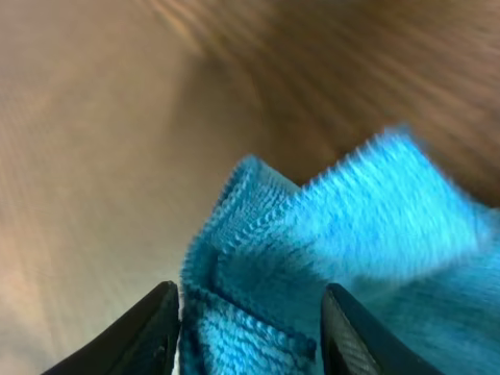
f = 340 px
Query: Ignoring left-right and up-down, how far ahead of the fingers along the tool axis is the cloth near (467, 280)?
Result: 36 mm.
Query: How far to the left or right of where the gripper is pointing is the cloth near (467, 280)?
Result: Right 88 mm.
